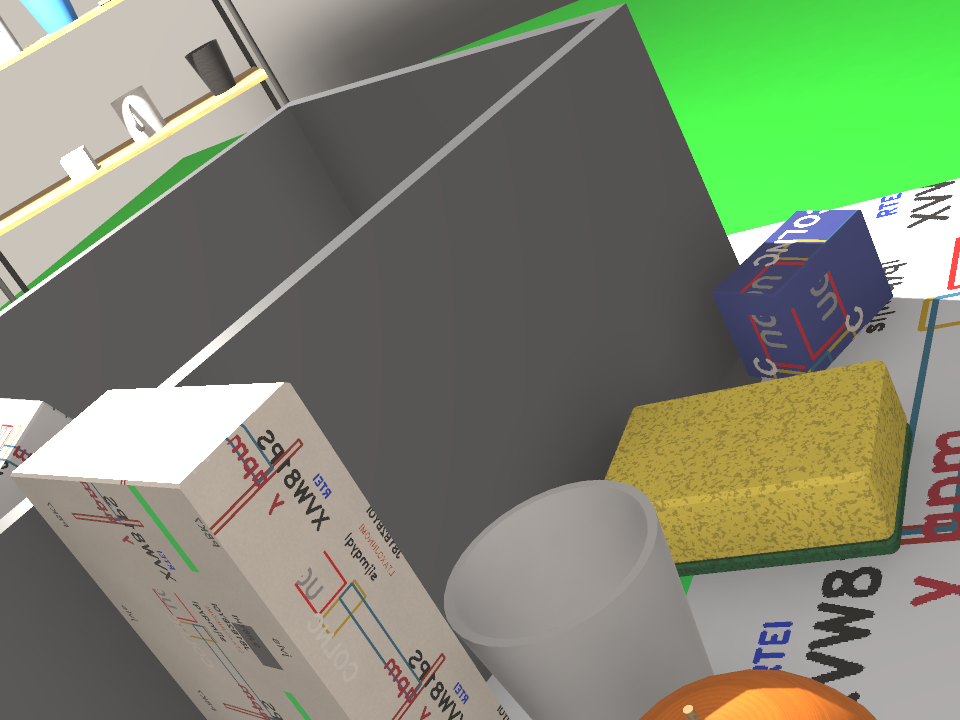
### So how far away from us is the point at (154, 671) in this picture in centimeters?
35.7 cm.

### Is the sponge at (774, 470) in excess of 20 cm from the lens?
Yep.

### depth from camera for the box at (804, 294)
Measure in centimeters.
50.2 cm.

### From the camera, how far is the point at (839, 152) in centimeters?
255.7 cm.

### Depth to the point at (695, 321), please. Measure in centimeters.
53.5 cm.

